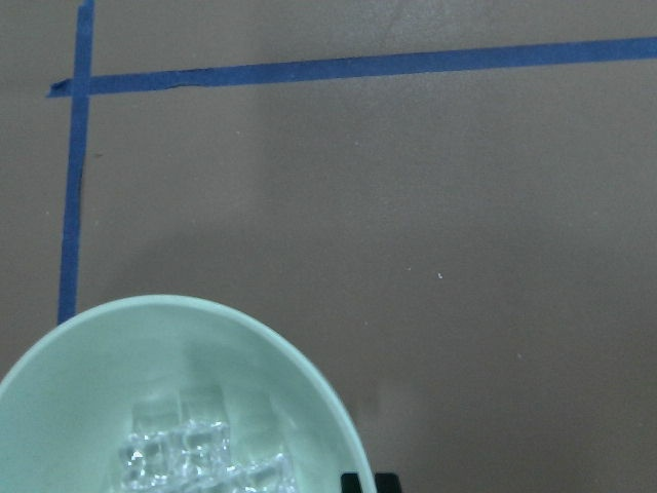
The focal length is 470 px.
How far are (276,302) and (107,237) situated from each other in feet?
0.306

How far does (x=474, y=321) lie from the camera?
0.212 m

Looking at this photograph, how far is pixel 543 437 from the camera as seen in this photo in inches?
8.00

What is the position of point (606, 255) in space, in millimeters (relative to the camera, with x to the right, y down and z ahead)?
(121, 4, 207)

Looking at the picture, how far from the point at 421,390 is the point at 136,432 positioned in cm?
12.5

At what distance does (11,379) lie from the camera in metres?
0.185

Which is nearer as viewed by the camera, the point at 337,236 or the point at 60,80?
the point at 337,236

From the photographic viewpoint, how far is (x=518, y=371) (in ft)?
0.679

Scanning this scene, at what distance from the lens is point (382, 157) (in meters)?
0.224

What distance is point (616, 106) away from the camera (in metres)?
0.213

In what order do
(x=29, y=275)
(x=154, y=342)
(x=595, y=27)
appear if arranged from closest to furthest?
(x=154, y=342) → (x=595, y=27) → (x=29, y=275)

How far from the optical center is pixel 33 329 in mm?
239

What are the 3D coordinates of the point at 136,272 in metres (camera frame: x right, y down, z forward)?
(-0.096, 0.014, 0.235)

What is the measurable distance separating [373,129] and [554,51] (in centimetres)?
9.0

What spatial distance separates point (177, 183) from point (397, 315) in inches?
4.95

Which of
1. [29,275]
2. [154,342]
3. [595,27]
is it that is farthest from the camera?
[29,275]

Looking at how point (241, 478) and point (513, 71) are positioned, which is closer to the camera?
point (241, 478)

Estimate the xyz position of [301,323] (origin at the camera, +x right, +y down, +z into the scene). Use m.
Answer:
(-0.013, 0.036, 0.221)

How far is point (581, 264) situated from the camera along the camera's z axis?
0.683 ft

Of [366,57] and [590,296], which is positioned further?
[366,57]

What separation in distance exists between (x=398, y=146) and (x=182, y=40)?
0.125 m

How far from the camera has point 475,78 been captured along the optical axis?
0.222 m

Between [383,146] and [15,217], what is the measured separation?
0.633 feet
